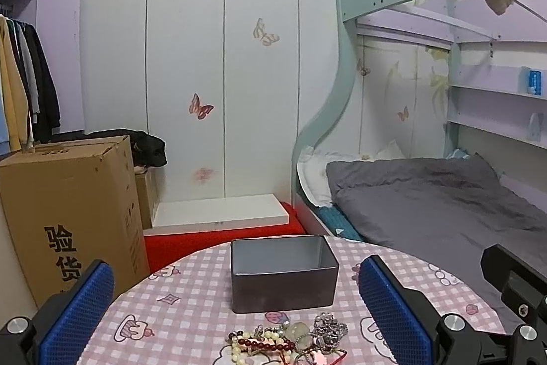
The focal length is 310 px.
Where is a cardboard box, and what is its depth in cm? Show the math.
Position in the image: (145, 175)
Edge pixels: (144, 168), (151, 226)
Span in pixels = √((151 - 144)² + (226 - 168)²) = 58 px
Actual span ≈ 25.9 cm
Distance from the camera = focal length · actual span / span in pixels = 310 · 25.9 / 58 = 138.4 cm
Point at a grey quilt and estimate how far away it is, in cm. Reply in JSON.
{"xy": [440, 211], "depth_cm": 104.5}
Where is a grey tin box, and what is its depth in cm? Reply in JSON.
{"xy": [277, 274], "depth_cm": 36.7}
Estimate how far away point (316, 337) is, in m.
0.32
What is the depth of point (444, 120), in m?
1.69
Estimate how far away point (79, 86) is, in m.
1.34
